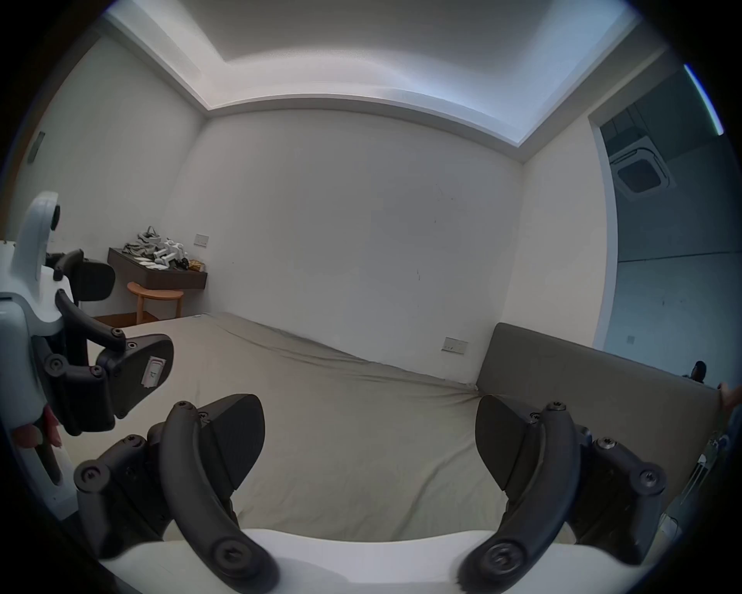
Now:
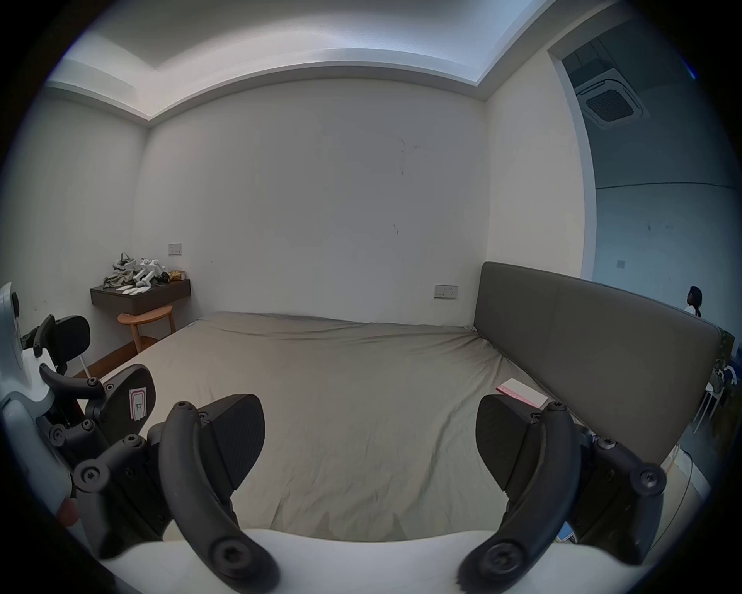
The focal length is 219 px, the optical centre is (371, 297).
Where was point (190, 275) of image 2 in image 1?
[209, 269]
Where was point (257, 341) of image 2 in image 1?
[258, 351]
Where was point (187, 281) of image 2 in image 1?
[204, 274]
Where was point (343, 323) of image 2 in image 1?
[347, 356]
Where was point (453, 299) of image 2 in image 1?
[461, 355]
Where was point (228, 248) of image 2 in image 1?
[252, 254]
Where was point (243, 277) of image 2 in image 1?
[260, 286]
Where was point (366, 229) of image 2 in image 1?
[389, 269]
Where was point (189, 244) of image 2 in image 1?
[216, 240]
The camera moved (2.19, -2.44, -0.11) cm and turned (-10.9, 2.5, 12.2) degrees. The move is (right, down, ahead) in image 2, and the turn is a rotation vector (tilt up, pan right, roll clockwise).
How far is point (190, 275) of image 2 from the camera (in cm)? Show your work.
In image 1: (209, 269)
Lens distortion: too large to triangulate
Estimated depth ≈ 139.7 cm
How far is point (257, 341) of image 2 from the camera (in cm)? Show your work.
In image 1: (258, 351)
Lens distortion: too large to triangulate
Estimated depth ≈ 107.9 cm
